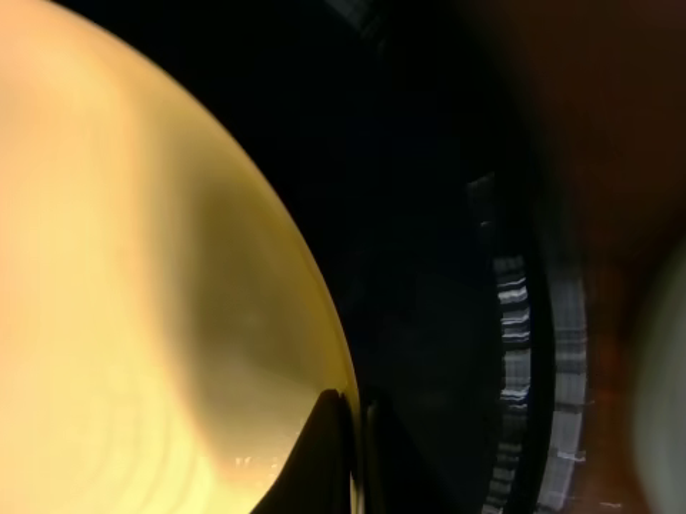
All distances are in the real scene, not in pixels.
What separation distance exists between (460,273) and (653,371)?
0.100 m

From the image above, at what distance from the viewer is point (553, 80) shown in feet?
0.539

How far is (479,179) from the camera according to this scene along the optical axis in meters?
0.162

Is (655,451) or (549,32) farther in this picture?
(655,451)

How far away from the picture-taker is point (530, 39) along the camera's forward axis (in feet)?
0.523

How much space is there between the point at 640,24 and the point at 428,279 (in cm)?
12.2

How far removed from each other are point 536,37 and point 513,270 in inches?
3.23

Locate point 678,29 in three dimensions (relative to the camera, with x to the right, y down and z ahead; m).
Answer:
(0.125, -0.085, 0.171)

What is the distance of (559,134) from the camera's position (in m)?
0.168

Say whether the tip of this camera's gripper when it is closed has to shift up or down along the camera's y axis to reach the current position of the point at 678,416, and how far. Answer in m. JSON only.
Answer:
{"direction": "down", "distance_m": 0.034}

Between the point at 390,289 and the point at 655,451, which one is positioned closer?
the point at 390,289

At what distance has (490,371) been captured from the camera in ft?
0.575

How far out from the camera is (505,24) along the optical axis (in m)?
0.157

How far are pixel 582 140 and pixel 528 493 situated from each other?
141 mm

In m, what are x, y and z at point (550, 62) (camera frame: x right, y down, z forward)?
(0.074, -0.069, 0.163)

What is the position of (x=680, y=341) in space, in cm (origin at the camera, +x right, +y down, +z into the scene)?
(14.1, 3.6, 19.2)

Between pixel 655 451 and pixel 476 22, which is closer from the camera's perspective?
pixel 476 22

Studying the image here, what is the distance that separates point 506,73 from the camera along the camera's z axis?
15.9 centimetres

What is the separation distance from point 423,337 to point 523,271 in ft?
0.147

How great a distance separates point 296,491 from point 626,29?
19.1 centimetres

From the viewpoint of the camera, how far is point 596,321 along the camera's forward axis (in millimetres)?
182

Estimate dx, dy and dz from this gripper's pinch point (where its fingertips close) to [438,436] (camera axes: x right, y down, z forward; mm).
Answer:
(36, 33, 80)

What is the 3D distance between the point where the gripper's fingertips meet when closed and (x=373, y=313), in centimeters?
6.9

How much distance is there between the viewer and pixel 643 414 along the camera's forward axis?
19.4 cm
